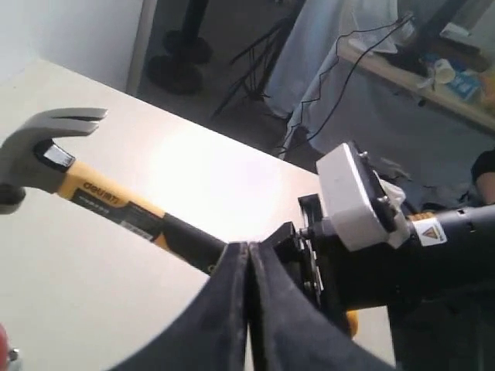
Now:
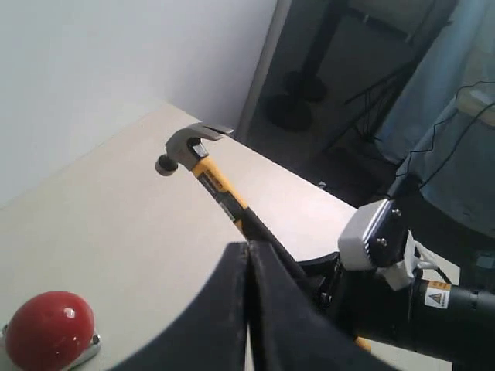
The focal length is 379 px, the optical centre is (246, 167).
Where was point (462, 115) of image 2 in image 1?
[340, 64]
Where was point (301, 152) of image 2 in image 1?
[195, 115]
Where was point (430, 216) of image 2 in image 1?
hidden
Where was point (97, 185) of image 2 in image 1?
out of view
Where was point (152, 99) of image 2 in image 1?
[21, 54]
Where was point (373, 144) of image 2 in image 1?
[263, 101]
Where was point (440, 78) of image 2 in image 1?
[317, 31]
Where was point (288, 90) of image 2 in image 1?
[172, 51]
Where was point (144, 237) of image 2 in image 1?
[45, 220]
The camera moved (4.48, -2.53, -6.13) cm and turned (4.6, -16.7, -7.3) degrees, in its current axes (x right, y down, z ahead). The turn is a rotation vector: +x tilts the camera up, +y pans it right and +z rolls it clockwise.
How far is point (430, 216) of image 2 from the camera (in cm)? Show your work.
In image 1: hidden, so can't triangulate
Estimated depth ≈ 198.7 cm
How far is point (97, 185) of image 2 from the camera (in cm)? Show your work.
In image 1: out of view, so can't triangulate
Estimated depth ≈ 64.1 cm
